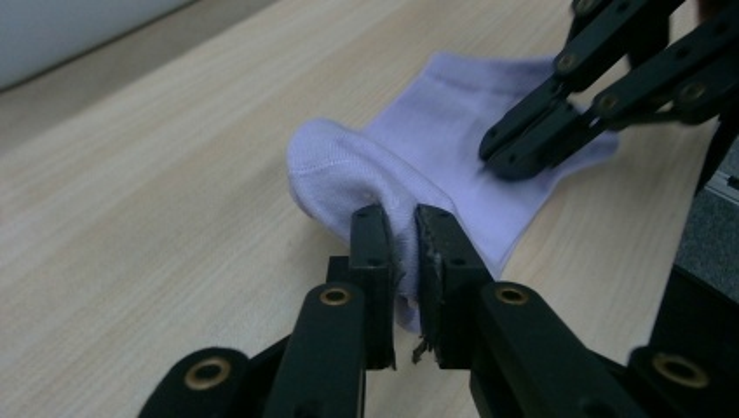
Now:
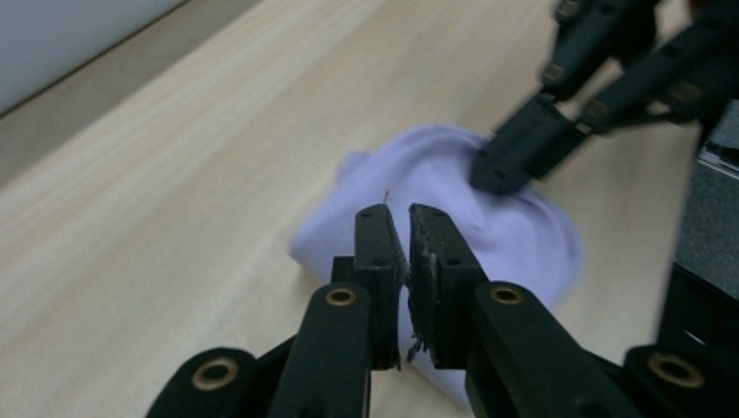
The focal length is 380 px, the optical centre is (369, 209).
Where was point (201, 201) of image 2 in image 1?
[251, 138]
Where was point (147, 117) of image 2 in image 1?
[206, 67]
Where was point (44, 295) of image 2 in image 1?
[111, 200]
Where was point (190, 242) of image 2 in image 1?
[240, 171]
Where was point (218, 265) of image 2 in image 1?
[264, 192]
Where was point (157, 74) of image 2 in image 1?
[217, 34]
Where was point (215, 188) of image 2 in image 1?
[264, 130]
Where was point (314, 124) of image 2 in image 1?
[355, 86]
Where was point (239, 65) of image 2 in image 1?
[290, 33]
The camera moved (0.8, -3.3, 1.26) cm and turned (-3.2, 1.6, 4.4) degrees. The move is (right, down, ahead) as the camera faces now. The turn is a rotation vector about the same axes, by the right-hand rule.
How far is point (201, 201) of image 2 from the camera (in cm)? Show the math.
Same point in image 1: (251, 138)
Lens distortion: small
Without the rotation = (251, 138) rotated by (3.2, -1.6, -4.4) degrees = (232, 125)
Shift in y = 125 - 201 = -76 px
Pixels from centre = 125 - 209 = -84 px
Depth = (focal length × move down - pixels from centre × move ahead) / shift = (380 × (-3.3) - (-84) × 1.26) / (-76) = (-1254 - (-105.84)) / (-76) = -1148.16 / (-76) = 15.1 cm
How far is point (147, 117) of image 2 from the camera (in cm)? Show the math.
Same point in image 1: (206, 67)
Lens distortion: small
Without the rotation = (206, 67) rotated by (3.2, -1.6, -4.4) degrees = (178, 54)
Shift in y = 54 - 117 = -63 px
Pixels from centre = 54 - 209 = -155 px
Depth = (focal length × move down - pixels from centre × move ahead) / shift = (380 × (-3.3) - (-155) × 1.26) / (-63) = (-1254 - (-195.3)) / (-63) = -1058.7 / (-63) = 16.8 cm
